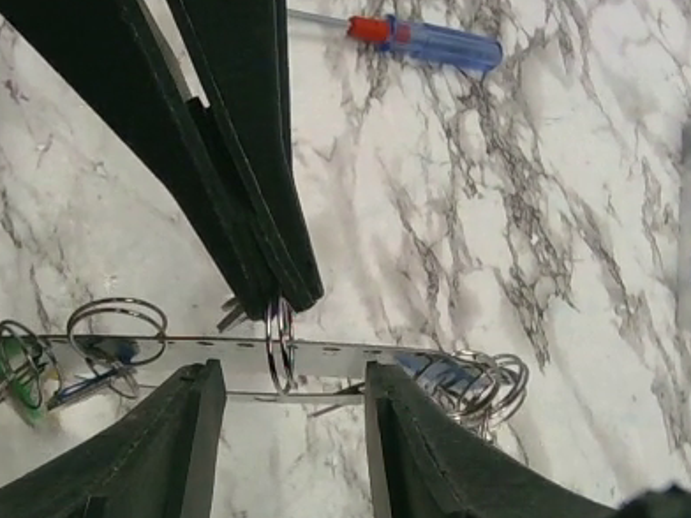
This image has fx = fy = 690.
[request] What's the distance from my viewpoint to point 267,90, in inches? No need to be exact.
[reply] 5 in
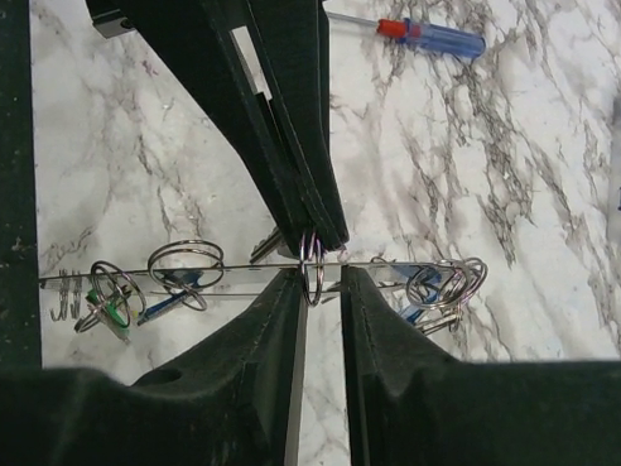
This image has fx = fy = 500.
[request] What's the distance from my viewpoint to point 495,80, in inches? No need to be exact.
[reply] 20 in
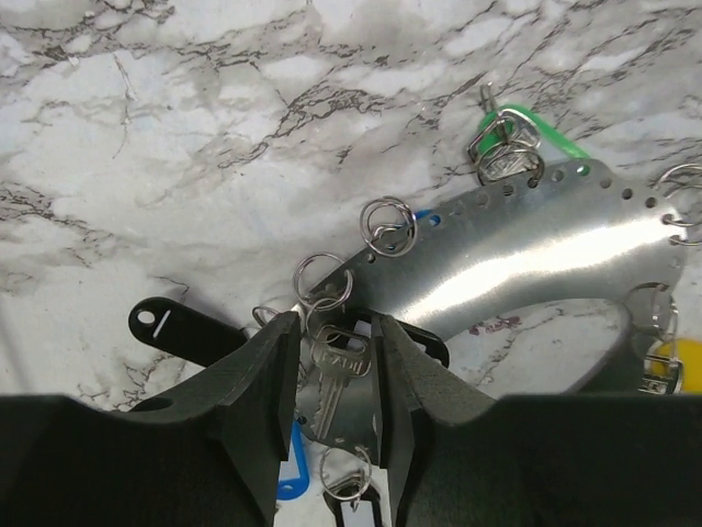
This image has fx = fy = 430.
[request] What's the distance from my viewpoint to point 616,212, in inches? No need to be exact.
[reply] 7 in
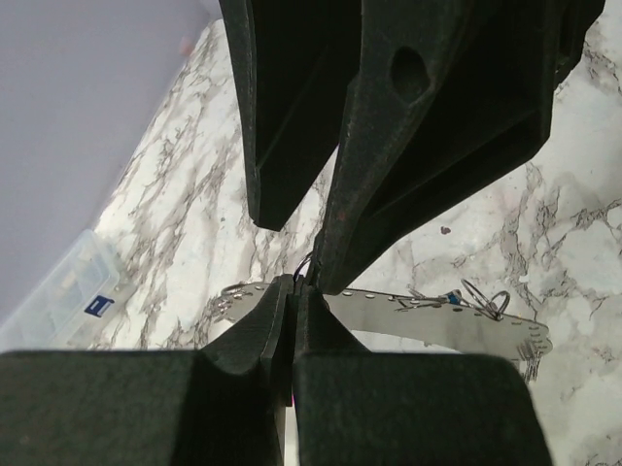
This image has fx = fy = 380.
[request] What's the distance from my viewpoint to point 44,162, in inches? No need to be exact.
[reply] 23 in
